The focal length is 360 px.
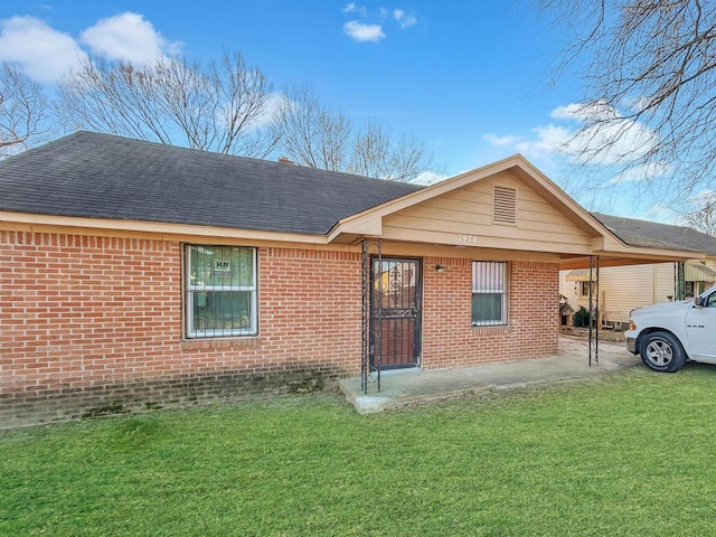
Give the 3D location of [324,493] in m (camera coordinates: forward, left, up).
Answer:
(3.03, 0.28, -1.91)

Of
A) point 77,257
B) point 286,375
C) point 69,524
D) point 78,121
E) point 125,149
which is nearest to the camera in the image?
point 69,524

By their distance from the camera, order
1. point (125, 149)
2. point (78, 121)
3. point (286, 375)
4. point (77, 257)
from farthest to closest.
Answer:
point (78, 121) > point (125, 149) > point (286, 375) > point (77, 257)

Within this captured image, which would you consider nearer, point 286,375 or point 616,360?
point 286,375

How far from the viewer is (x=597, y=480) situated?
10.5ft

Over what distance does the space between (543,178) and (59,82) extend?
726 inches

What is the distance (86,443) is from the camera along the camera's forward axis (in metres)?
4.06

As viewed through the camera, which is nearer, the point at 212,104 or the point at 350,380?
the point at 350,380

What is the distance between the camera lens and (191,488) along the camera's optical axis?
10.3 ft

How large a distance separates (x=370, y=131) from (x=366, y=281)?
51.2ft

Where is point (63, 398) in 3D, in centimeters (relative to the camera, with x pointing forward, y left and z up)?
(476, 391, -173)

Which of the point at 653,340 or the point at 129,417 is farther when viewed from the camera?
the point at 653,340

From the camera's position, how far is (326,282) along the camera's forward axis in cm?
623

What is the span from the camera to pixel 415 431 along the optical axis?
14.2 ft

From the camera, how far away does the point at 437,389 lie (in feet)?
18.4

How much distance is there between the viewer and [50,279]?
471cm

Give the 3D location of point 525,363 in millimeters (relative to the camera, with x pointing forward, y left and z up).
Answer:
(7617, -3556, -2010)

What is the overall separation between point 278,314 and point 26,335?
3221 mm

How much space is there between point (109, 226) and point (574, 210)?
7487mm

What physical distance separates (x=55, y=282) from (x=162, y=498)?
11.2ft

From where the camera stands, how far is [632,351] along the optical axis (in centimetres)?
759

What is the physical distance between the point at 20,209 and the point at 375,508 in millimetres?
5068

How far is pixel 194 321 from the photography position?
554 cm
